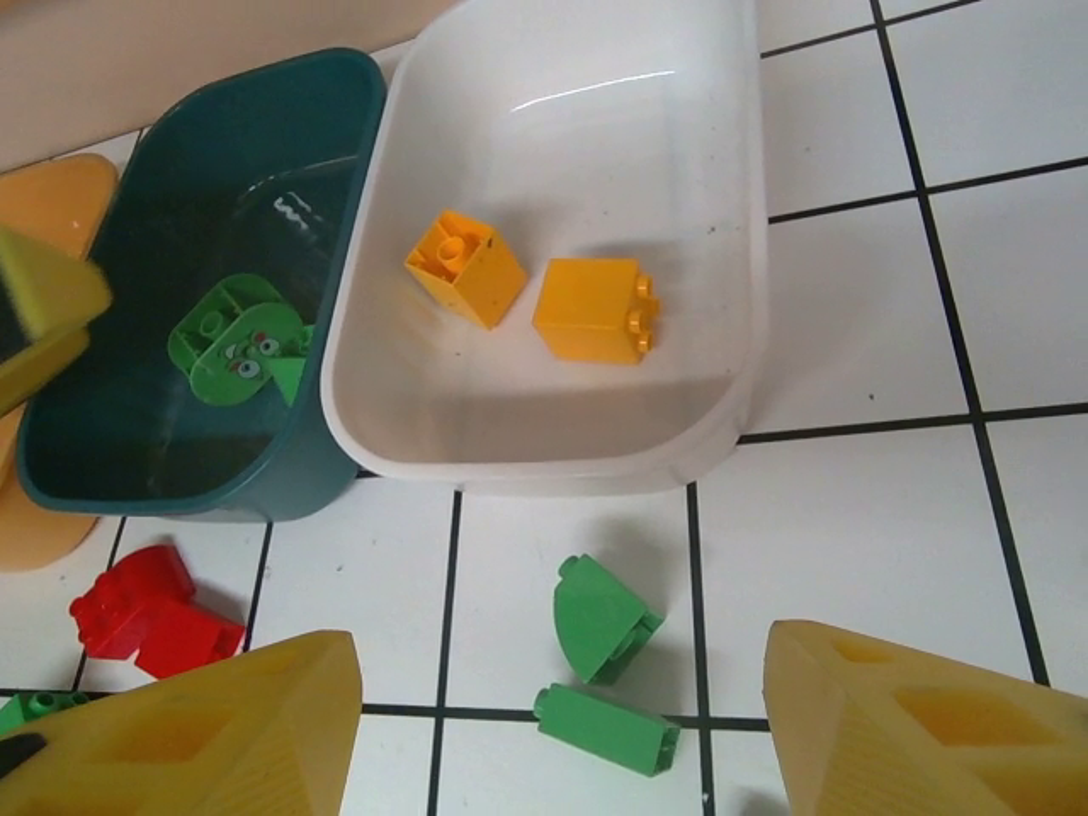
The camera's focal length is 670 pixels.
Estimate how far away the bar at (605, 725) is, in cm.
20.2
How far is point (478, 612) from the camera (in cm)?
26.7
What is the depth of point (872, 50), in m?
0.306
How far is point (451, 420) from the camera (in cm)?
30.4
